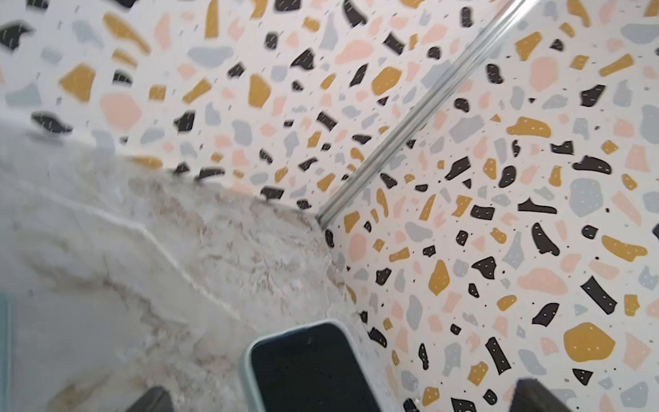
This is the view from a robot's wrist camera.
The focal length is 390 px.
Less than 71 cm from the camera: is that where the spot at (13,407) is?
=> yes
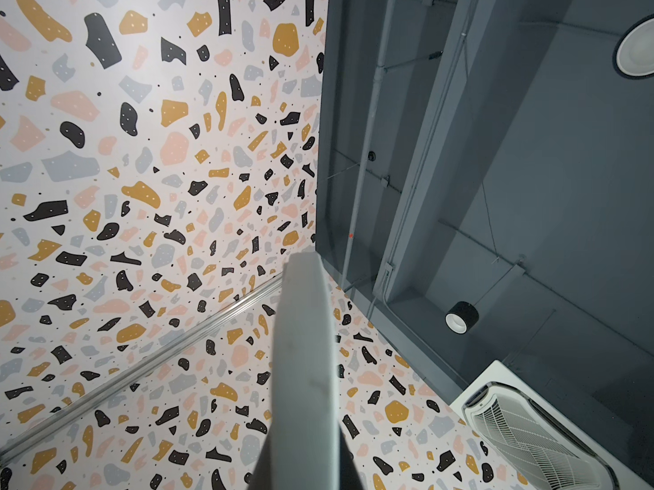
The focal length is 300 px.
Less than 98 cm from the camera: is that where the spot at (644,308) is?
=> no
